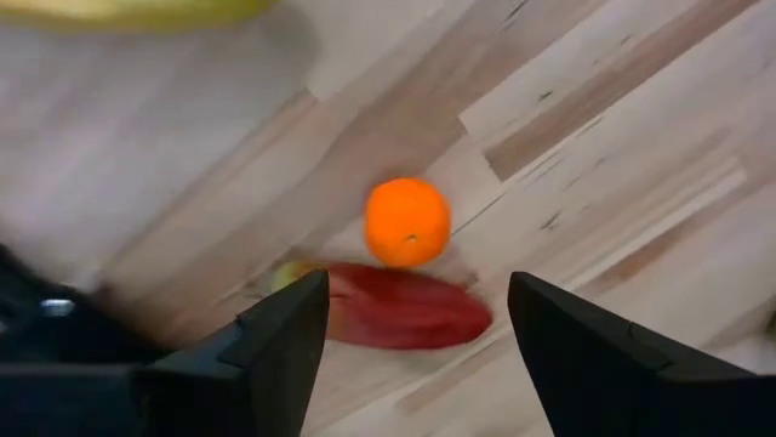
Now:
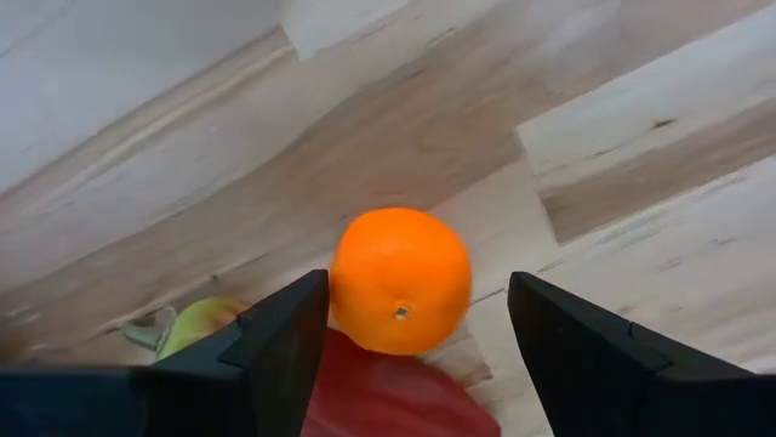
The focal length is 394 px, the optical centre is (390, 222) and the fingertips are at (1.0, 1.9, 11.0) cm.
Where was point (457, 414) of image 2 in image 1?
[462, 306]
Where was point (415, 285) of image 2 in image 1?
[416, 233]
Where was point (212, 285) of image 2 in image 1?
[292, 252]
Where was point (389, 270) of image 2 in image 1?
[399, 225]
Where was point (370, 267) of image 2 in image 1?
[387, 225]
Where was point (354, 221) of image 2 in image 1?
[371, 195]
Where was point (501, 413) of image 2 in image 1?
[491, 304]
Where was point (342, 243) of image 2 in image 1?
[367, 212]
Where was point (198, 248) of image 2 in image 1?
[278, 231]
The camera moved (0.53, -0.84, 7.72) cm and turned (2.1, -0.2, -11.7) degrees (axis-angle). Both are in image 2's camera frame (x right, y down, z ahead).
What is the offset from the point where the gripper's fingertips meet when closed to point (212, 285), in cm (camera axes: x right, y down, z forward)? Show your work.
Match in image 1: (292, 252)
Lens distortion: small
Without the rotation = (292, 252) rotated by (-2.1, 0.2, 11.7) degrees = (288, 246)
Shift in x = 288 − 212 = 76 px
Pixels from centre = 288 − 390 = -102 px
Depth = (focal length × move right − pixels from centre × move ahead) ÷ shift = (394 × 0.53 − (-102) × 7.72) ÷ 76 = (208.82 − (-787.44)) ÷ 76 = 996.26 ÷ 76 = 13.1 cm
Right of the camera = (x − centre x) × depth ÷ focal length = (212 − 390) × 13.1 ÷ 394 = -5.9 cm
Down from the camera = (y − centre y) × depth ÷ focal length = (285 − 222) × 13.1 ÷ 394 = 2.1 cm
From the fingertips = (right, down, depth) − fingertips = (-5.9, 2.1, 13.1) − (1.0, 1.9, 11.0) = (-6.9, 0.2, 2.1) cm
Is that point where the fingertips would close? no
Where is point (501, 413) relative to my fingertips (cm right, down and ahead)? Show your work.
Match in image 1: (491, 304)
Lens distortion: small
Without the rotation = (491, 304) rotated by (-2.1, 0.2, 11.7) degrees = (473, 338)
Shift in y = 338 − 413 = -75 px
Pixels from centre = 338 − 222 = 116 px
Depth = (focal length × move down − pixels from centre × move ahead) ÷ shift = (394 × (-0.84) − 116 × 7.72) ÷ (-75) = (-330.96 − 895.52) ÷ (-75) = -1226.48 ÷ (-75) = 16.4 cm
Right of the camera = (x − centre x) × depth ÷ focal length = (501 − 390) × 16.4 ÷ 394 = 4.6 cm
Down from the camera = (y − centre y) × depth ÷ focal length = (413 − 222) × 16.4 ÷ 394 = 8.0 cm
From the fingertips = (right, down, depth) − fingertips = (4.6, 8.0, 16.4) − (1.0, 1.9, 11.0) = (3.6, 6.1, 5.4) cm
Is that point where the fingertips would close? no
